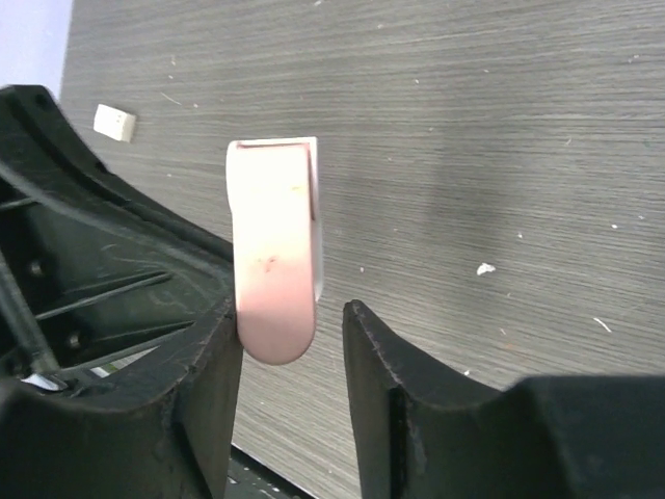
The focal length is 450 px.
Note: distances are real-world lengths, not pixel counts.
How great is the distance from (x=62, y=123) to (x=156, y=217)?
55 millimetres

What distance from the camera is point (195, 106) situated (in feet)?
1.390

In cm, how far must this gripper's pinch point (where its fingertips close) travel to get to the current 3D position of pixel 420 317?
16.0

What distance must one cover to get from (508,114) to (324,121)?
0.431 ft

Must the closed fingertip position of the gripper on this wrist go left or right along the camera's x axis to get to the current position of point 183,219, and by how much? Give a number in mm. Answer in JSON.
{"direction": "left", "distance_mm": 43}

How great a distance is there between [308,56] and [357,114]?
7.2 centimetres

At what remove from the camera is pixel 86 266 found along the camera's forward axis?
0.154 meters

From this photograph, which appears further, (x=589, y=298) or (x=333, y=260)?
(x=333, y=260)

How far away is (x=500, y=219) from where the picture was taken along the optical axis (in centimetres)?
26.9

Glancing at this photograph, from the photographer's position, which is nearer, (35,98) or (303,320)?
(303,320)

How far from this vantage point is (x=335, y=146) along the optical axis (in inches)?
13.16

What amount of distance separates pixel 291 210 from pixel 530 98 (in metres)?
0.201

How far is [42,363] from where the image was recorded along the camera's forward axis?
0.492ft

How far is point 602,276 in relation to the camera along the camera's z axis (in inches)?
9.44

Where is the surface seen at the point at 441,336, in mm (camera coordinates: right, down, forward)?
(67, 54, 283)

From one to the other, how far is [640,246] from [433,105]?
14.2 cm

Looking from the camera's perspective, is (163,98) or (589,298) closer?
(589,298)

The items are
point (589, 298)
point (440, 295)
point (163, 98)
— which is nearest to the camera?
point (589, 298)

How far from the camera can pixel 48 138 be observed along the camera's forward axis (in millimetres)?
155

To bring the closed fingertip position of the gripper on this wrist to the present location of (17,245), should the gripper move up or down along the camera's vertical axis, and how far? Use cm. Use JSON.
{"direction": "up", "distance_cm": 2.1}

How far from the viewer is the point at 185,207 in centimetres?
42.3

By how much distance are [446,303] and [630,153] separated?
12.3cm

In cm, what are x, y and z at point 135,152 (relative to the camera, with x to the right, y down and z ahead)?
(-21.5, -10.6, 47.6)

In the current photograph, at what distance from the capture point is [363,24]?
0.328m

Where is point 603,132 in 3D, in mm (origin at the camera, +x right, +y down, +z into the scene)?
(141, -61, 244)

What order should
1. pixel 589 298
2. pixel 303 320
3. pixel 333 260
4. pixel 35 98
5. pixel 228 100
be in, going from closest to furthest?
pixel 303 320, pixel 35 98, pixel 589 298, pixel 333 260, pixel 228 100

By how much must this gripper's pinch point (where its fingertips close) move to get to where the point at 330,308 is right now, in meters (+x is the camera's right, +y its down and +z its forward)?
(0.012, 0.023, 0.180)
